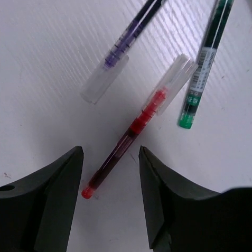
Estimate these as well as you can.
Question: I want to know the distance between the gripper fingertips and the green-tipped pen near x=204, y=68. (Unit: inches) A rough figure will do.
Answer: 3in

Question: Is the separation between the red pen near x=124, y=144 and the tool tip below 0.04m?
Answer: yes

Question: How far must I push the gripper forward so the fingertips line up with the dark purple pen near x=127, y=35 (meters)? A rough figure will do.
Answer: 0.06m

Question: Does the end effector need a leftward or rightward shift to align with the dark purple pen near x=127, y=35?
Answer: right

